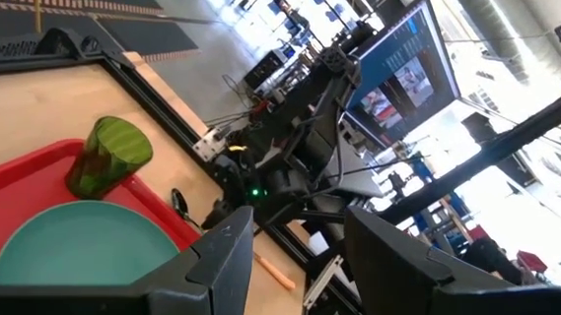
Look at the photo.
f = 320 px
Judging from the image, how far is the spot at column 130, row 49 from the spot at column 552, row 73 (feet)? 14.1
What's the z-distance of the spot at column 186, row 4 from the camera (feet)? 13.7
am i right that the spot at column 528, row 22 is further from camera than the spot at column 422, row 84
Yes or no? yes
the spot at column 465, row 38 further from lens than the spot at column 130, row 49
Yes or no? yes
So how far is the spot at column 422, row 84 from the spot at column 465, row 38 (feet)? 11.4
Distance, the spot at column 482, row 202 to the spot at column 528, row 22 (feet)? 7.9
